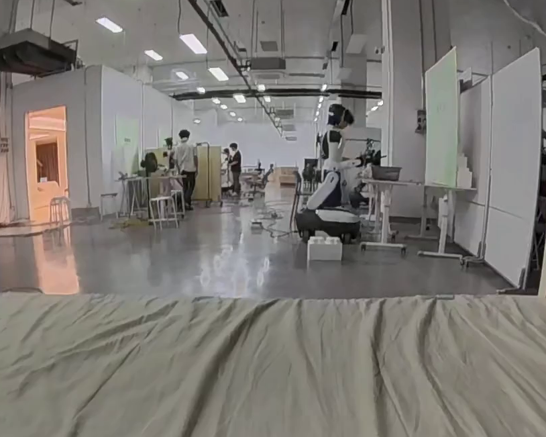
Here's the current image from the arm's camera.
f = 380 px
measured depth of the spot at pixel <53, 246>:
4.63 metres
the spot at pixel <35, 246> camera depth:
4.70 metres
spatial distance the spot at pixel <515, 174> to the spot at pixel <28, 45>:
7.20 metres
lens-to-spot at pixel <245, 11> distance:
7.21 metres
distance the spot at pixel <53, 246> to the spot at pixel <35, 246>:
0.36 metres
